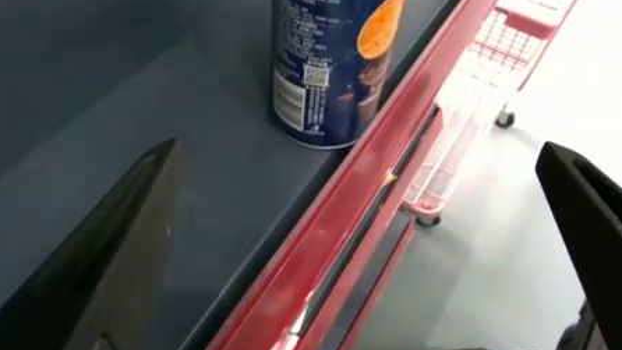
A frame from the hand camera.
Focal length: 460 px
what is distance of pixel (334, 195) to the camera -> 25.2 centimetres
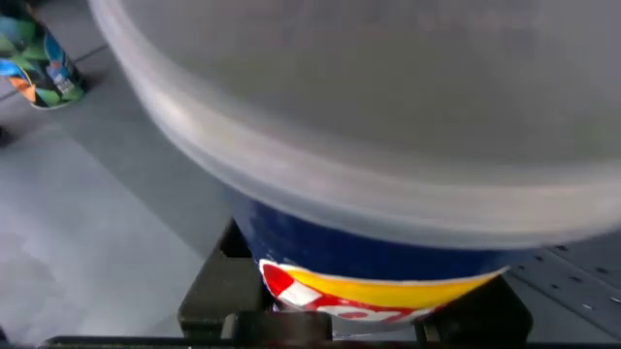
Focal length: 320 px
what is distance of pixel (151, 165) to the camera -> 33.4 centimetres
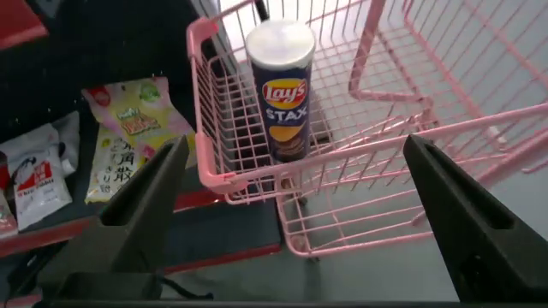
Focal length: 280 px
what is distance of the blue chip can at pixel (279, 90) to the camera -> 29.4 centimetres
